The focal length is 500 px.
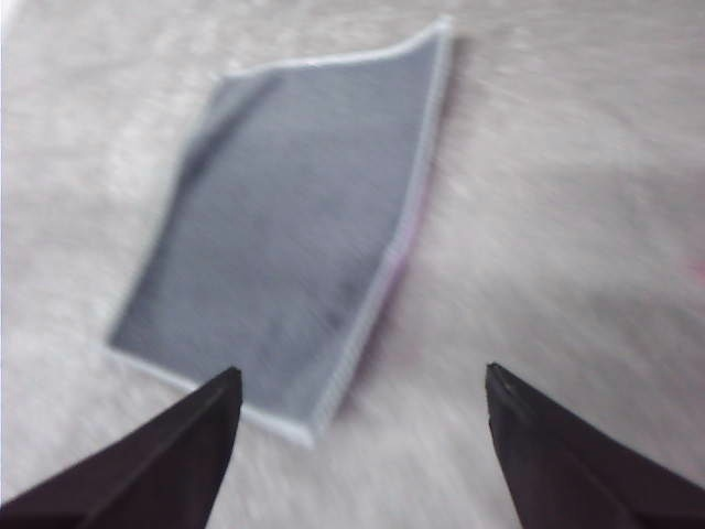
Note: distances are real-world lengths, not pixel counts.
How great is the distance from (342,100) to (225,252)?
0.445 feet

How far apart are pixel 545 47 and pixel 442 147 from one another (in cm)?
7.8

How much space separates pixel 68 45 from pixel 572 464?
756mm

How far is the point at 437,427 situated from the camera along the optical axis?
0.791 ft

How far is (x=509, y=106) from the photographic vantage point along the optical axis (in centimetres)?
28.1

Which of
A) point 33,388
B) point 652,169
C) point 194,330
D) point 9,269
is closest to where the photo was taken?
point 652,169

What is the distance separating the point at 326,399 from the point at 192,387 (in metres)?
0.105

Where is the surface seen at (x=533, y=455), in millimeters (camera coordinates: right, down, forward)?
(33, 37, 96)

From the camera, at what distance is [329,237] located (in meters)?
0.314

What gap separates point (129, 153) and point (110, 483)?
1.498 feet

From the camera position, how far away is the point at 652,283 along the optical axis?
216 mm

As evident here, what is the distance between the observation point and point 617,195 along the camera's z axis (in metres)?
0.235

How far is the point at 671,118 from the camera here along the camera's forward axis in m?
0.235

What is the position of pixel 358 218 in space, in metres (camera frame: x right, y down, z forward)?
(-0.002, -0.027, 0.308)

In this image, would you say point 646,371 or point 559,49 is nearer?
point 646,371

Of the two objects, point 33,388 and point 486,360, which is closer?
point 486,360

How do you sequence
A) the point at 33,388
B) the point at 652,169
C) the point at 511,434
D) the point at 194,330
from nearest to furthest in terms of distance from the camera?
the point at 511,434 → the point at 652,169 → the point at 194,330 → the point at 33,388

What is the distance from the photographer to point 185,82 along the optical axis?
0.464m

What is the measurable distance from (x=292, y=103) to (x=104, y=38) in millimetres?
360

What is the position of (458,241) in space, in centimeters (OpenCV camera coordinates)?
(5.2, -1.1, 26.8)

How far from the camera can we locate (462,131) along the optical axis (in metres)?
0.291

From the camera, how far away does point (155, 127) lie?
1.519ft

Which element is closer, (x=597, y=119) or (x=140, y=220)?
(x=597, y=119)
